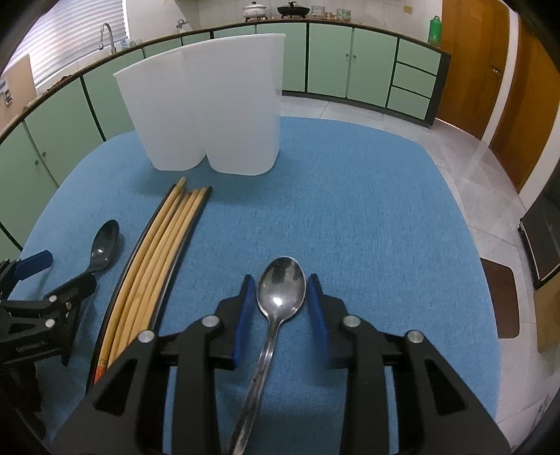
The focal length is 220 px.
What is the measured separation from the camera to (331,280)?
0.136 meters

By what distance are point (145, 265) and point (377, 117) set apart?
179.8 cm

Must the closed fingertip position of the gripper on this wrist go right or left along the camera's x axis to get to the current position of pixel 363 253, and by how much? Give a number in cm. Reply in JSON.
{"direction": "right", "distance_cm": 5.9}

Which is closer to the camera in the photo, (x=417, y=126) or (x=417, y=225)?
(x=417, y=225)

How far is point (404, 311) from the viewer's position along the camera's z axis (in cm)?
11.9

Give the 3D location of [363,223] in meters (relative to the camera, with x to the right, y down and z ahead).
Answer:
(0.067, -0.005, 0.164)

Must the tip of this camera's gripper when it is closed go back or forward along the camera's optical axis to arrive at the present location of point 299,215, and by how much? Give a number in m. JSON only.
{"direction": "forward", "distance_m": 0.041}

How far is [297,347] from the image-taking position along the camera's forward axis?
4.35 inches

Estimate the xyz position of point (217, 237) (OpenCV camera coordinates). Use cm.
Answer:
(-4.8, 0.6, 15.8)

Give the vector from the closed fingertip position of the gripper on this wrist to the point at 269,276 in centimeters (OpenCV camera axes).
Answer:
(-0.8, -0.7, 0.3)

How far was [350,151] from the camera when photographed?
229 mm

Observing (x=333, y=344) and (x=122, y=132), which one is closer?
(x=333, y=344)

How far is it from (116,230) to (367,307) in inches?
8.25

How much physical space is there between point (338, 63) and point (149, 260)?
187.0 centimetres

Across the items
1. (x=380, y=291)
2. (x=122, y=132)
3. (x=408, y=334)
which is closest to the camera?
(x=408, y=334)

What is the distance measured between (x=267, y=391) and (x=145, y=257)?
127mm

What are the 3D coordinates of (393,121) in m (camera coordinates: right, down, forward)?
(0.898, -0.862, 1.392)

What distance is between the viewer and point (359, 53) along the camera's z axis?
1.157 metres

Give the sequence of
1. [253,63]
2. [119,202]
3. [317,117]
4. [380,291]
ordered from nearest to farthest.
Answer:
[253,63]
[380,291]
[119,202]
[317,117]

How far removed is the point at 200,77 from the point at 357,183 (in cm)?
16.3

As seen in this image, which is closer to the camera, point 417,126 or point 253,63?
point 253,63

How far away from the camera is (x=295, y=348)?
110 mm

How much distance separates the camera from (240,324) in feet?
0.275

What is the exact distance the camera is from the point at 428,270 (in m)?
0.136

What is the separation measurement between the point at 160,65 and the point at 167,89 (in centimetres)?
2.1

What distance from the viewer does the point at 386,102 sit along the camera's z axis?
139.7cm

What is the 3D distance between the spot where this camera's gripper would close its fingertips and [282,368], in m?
0.049
